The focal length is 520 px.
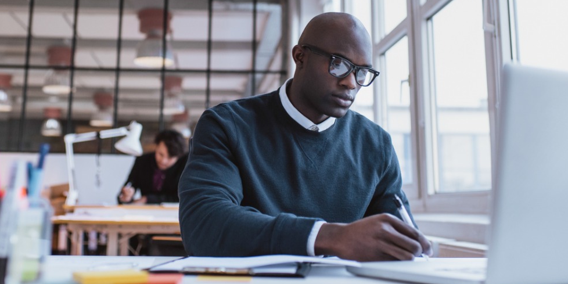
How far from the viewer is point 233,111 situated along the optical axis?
144 centimetres

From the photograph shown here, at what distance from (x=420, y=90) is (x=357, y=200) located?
189cm

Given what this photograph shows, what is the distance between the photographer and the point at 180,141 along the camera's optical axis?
425 cm

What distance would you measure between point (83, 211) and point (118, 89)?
351cm

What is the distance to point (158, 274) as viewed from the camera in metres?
0.70

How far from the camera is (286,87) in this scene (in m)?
1.59

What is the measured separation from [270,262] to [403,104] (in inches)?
117

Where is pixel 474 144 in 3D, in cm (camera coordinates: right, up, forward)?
(94, -1, 257)

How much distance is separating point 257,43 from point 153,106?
1700 millimetres

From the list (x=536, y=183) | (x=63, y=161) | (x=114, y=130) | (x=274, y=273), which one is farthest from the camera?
(x=63, y=161)

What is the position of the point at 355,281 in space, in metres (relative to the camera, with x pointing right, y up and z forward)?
(0.10, -0.20, 0.73)

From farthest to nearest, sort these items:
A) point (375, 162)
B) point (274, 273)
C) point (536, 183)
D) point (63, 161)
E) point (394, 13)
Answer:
point (63, 161)
point (394, 13)
point (375, 162)
point (274, 273)
point (536, 183)

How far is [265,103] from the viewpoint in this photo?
1.54 metres

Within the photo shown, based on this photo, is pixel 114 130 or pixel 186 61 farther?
pixel 186 61

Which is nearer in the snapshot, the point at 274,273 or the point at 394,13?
the point at 274,273

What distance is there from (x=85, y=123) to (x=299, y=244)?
6.70 meters

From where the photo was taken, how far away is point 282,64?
7278 millimetres

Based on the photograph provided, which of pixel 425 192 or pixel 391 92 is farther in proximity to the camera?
pixel 391 92

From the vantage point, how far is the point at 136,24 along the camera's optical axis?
729cm

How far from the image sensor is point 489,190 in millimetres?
2314

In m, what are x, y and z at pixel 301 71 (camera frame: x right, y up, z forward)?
(0.05, 0.21, 1.53)

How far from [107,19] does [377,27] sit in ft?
14.7

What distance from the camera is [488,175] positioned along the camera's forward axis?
235 centimetres
